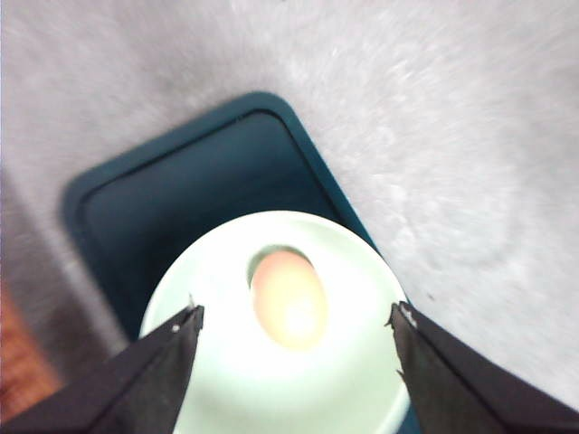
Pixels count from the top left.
Input: What's the grasp width for the brown egg?
Output: Around 1.7 inches
Input: What length does the brown egg have?
Output: Around 2.5 inches
